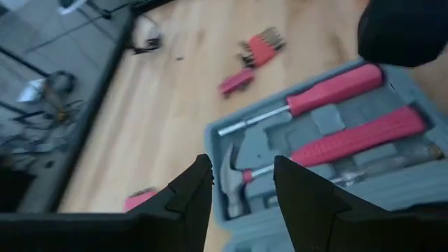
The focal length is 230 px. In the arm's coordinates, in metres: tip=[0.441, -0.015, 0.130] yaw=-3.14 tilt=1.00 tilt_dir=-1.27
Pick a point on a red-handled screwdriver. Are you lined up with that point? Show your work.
Red-handled screwdriver: pixel (307, 101)
Where the gripper would land, going straight down: (296, 220)
Offset right in the image ≈ 0.034 m
Offset up in the image ≈ 0.102 m
Image right, in the arm's axes = (cos(yaw), sin(yaw)) = (cos(-3.14), sin(-3.14)) = (-1.000, -0.002)
Image up, in the arm's axes = (-sin(yaw), cos(yaw)) = (0.002, -1.000)
Move = offset right · image right + offset up · image up = 0.034 · (-1.000, -0.002) + 0.102 · (0.002, -1.000) = (-0.034, -0.102) m
Goal = tip + move = (0.441, -0.015) + (-0.034, -0.102) = (0.407, -0.117) m
Length of the move = √((-0.034)² + (-0.102)²) = 0.108 m
Lined up (within 0.02 m)? 0.108 ≥ 0.02, so no
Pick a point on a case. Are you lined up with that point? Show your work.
Case: pixel (328, 119)
Where the gripper would land, going straight down: (296, 220)
Offset right in the image ≈ 0.048 m
Offset up in the image ≈ 0.081 m
Image right, in the arm's axes = (cos(yaw), sin(yaw)) = (cos(-3.14), sin(-3.14)) = (-1.000, -0.002)
Image up, in the arm's axes = (-sin(yaw), cos(yaw)) = (0.002, -1.000)
Move = offset right · image right + offset up · image up = 0.048 · (-1.000, -0.002) + 0.081 · (0.002, -1.000) = (-0.048, -0.081) m
Goal = tip + move = (0.441, -0.015) + (-0.048, -0.081) = (0.393, -0.096) m
Length of the move = √((-0.048)² + (-0.081)²) = 0.094 m
Lined up (within 0.02 m)? 0.094 ≥ 0.02, so no
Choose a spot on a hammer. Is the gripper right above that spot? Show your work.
Hammer: pixel (235, 183)
Where the gripper would land, going straight down: (296, 220)
Offset right in the image ≈ -0.050 m
Offset up in the image ≈ 0.034 m
Image right, in the arm's axes = (cos(yaw), sin(yaw)) = (cos(-3.14), sin(-3.14)) = (-1.000, -0.002)
Image up, in the arm's axes = (-sin(yaw), cos(yaw)) = (0.002, -1.000)
Move = offset right · image right + offset up · image up = -0.050 · (-1.000, -0.002) + 0.034 · (0.002, -1.000) = (0.050, -0.034) m
Goal = tip + move = (0.441, -0.015) + (0.050, -0.034) = (0.491, -0.049) m
Length of the move = √(0.050² + (-0.034)²) = 0.060 m
Lined up (within 0.02 m)? 0.060 ≥ 0.02, so no
